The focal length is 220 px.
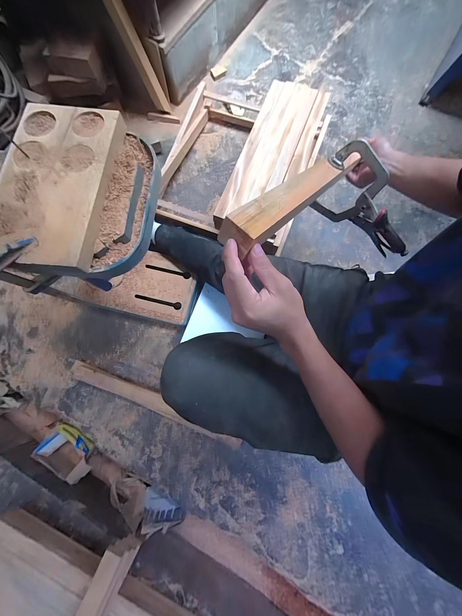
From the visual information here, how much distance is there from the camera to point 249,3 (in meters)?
1.119

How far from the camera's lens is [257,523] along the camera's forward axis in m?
0.645

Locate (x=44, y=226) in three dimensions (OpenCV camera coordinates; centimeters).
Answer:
(-25.3, -11.0, 29.3)

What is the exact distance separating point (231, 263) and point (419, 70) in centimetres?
174.8

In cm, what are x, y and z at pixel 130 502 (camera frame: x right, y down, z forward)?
(-34.3, 66.3, 74.1)

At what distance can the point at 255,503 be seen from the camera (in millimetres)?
656

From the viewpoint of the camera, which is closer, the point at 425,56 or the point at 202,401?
the point at 202,401

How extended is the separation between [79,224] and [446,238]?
1.583 ft

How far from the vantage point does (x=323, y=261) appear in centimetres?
84.4

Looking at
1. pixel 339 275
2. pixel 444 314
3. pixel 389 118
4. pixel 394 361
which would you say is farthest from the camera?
pixel 389 118

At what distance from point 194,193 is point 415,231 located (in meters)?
0.893

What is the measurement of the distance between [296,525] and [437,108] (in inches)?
71.33

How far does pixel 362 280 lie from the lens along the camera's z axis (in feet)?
1.643

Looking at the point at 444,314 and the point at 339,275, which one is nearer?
the point at 444,314

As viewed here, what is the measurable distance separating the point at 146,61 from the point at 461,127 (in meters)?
1.411

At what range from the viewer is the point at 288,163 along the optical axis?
0.725 metres

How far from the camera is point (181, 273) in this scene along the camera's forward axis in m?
0.762

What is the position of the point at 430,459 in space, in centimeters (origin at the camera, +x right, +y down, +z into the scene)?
(19.3, 14.6, 20.9)

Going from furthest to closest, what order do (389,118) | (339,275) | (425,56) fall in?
1. (425,56)
2. (389,118)
3. (339,275)

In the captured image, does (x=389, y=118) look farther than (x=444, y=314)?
Yes

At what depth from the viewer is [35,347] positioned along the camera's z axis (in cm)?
77.5

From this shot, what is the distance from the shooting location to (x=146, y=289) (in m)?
0.751

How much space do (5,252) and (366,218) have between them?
0.604 m
